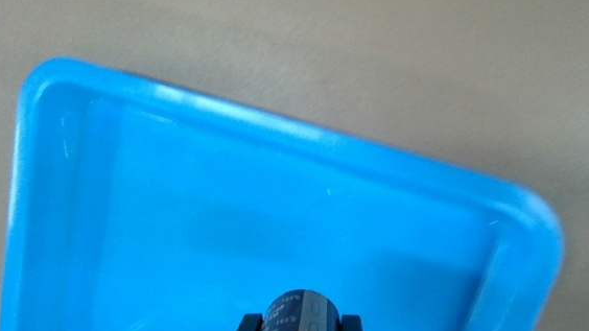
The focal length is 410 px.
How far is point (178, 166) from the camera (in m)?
0.270
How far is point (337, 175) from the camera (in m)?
0.250
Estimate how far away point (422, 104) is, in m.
0.234
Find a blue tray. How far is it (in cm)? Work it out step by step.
Pixel: (170, 208)
Edges: (8, 234), (553, 280)
Span in the image = √((553 − 8)² + (280 − 234)²) = 547 px
True span ≈ 34.0 cm
Distance = focal length × true span ÷ span in the image = 410 × 34.0 ÷ 547 = 25.5 cm
